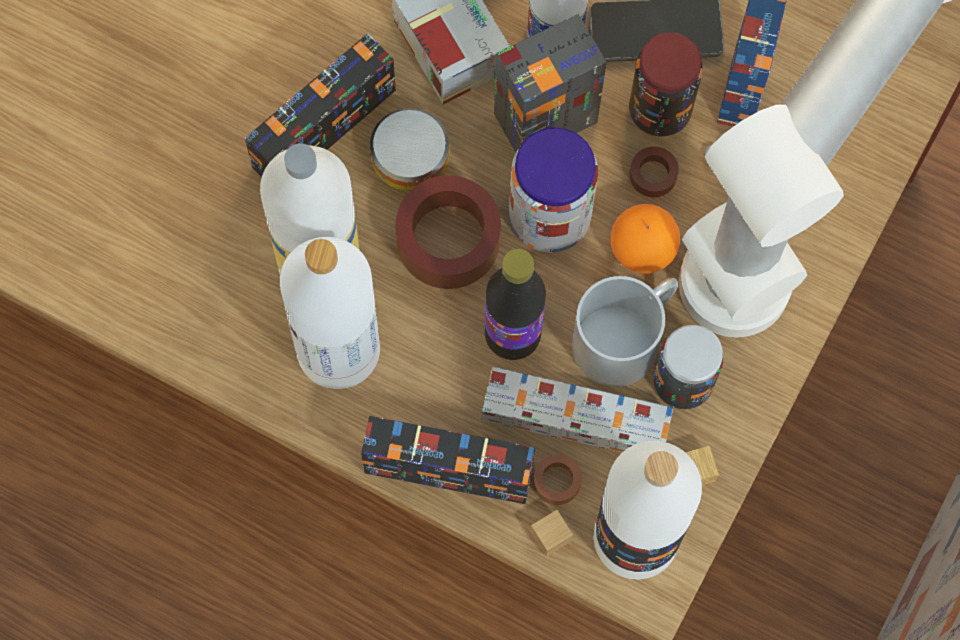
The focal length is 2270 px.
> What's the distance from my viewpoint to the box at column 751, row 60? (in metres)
Estimated at 2.32 metres.
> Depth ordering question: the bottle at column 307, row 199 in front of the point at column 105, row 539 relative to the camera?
Yes
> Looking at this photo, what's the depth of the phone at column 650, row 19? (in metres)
Close to 2.50 metres.
